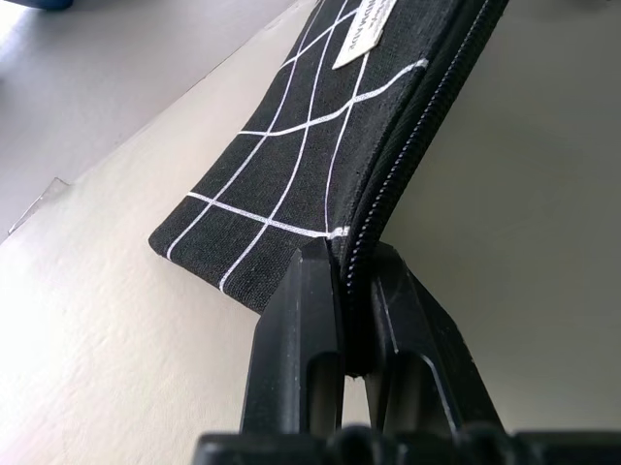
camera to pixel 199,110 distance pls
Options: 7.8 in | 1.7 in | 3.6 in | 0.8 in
7.8 in

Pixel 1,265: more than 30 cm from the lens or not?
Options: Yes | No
No

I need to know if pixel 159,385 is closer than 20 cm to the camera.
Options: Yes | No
Yes

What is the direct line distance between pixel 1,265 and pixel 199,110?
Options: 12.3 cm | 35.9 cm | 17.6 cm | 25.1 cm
12.3 cm

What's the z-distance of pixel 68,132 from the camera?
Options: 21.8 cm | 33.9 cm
21.8 cm

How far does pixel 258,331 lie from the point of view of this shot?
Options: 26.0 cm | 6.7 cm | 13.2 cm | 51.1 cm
6.7 cm

